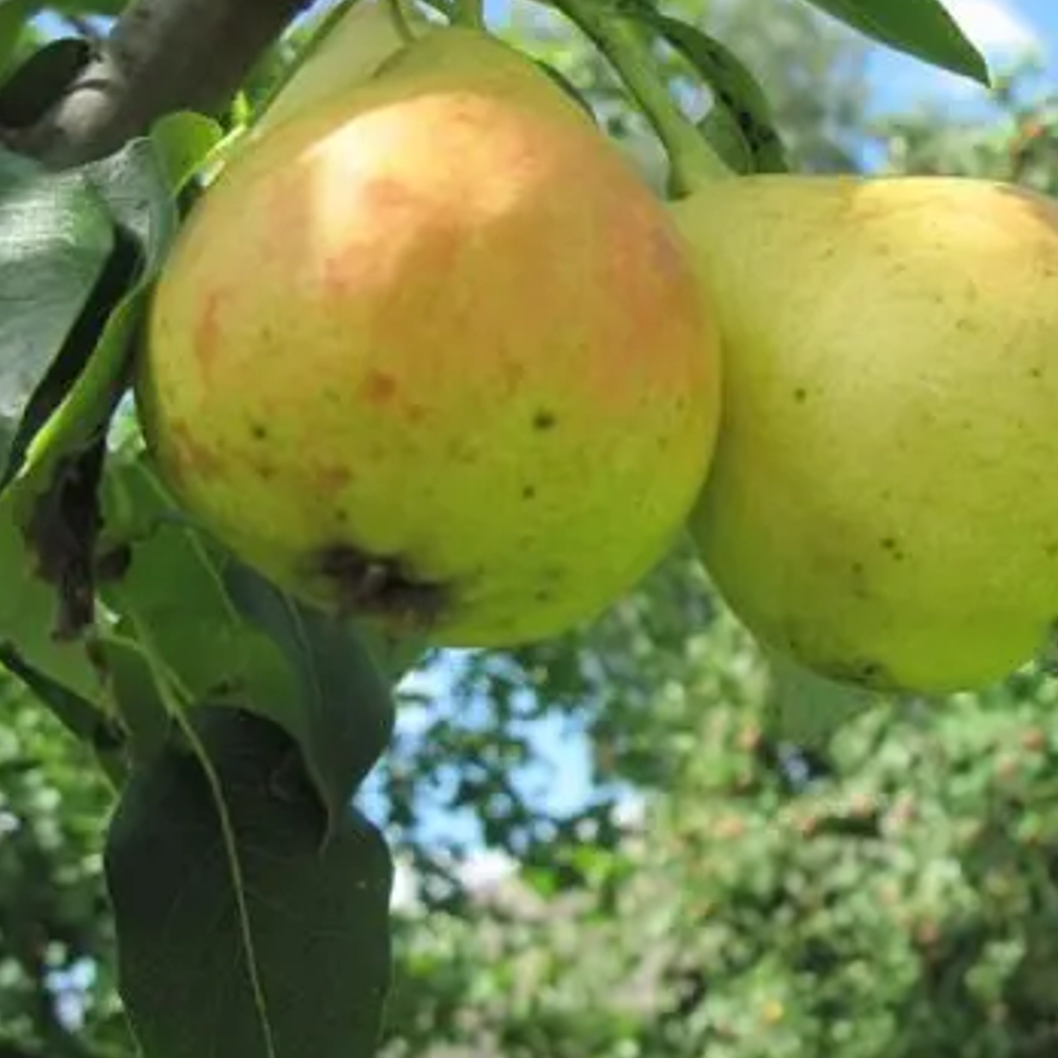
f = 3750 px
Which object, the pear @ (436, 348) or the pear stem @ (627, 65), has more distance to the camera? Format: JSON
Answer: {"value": "pear stem"}
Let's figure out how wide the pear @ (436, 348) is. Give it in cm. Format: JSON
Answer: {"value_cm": 6.9}
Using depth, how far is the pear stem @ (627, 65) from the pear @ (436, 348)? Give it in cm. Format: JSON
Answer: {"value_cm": 10.2}
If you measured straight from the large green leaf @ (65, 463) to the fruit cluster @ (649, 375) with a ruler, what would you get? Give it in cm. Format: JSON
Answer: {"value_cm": 8.9}
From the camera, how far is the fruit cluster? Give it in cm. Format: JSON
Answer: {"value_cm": 41.7}
